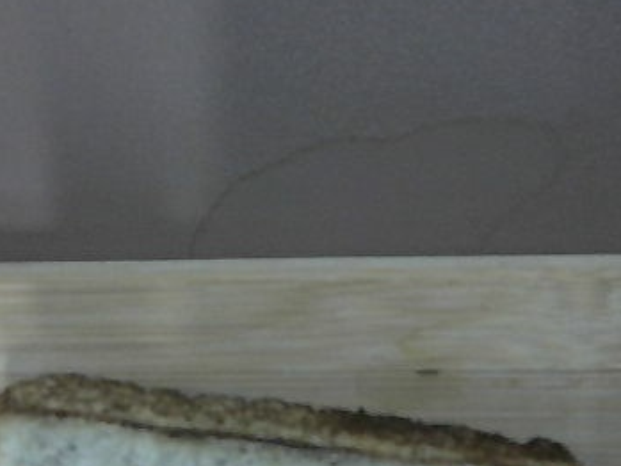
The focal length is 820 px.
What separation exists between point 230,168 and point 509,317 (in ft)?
0.209

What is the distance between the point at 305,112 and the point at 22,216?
66mm

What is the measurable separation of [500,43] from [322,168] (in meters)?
0.042

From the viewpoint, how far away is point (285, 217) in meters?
0.170

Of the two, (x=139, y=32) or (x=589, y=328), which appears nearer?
(x=589, y=328)

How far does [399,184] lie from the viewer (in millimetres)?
165

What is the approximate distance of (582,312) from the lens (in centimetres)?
14.6

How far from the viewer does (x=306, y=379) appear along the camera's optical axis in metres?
0.157

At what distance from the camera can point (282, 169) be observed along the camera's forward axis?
0.168m

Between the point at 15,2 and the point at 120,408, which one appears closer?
the point at 120,408

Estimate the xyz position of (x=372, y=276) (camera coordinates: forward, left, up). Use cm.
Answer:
(15.2, -1.2, -0.8)

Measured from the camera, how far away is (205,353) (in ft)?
0.522

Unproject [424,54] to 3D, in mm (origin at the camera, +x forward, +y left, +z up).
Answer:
(160, -22, 35)

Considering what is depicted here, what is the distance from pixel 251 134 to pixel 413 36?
0.124 ft

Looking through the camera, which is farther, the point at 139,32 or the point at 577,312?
the point at 139,32

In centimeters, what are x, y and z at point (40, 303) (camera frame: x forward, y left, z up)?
(16.3, 5.3, -1.4)

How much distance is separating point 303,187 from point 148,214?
3.4 centimetres

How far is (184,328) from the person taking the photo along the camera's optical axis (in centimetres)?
15.9

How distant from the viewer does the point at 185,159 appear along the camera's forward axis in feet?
0.562

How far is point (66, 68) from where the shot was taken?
17.2 centimetres

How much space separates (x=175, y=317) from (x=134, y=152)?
1.47 inches
